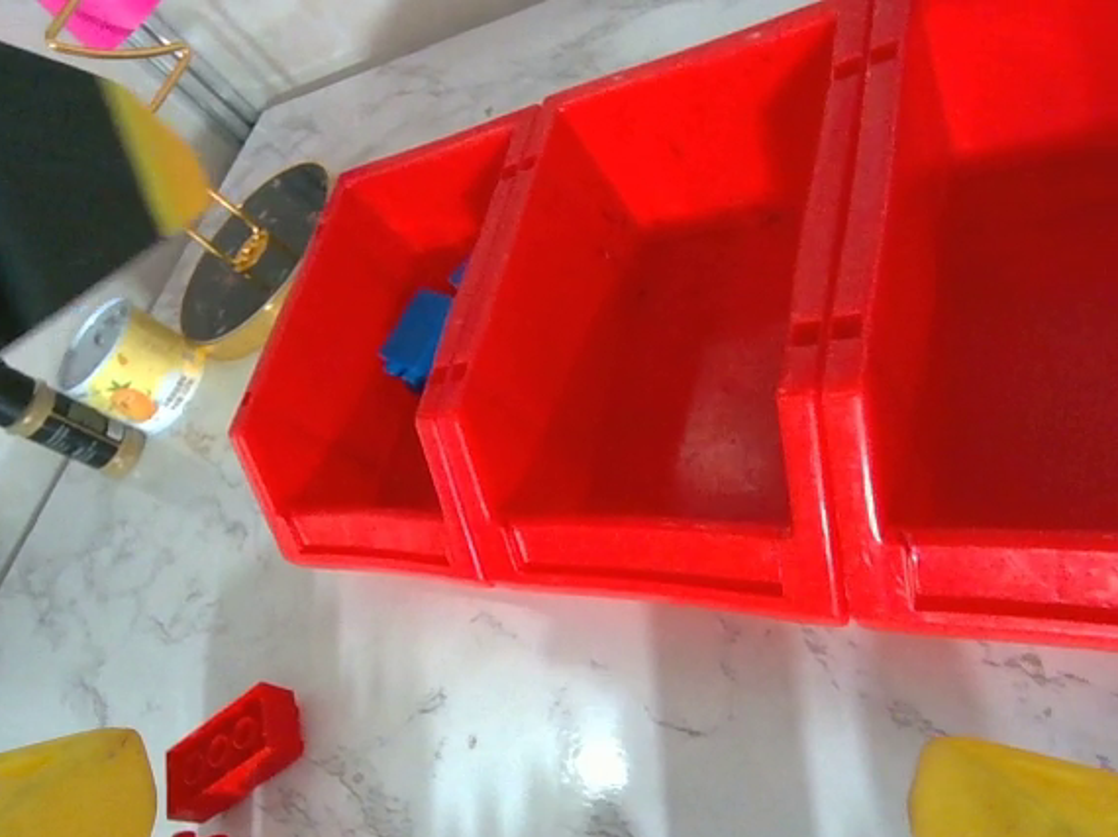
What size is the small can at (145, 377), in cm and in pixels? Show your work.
Real span ≈ 9.4 cm
Edge pixels: (76, 334), (186, 403)
Span in the image = √((186 − 76)² + (403 − 334)²) = 130 px
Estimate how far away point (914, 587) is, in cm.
18.4
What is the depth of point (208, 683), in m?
0.39
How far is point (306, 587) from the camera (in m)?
0.38
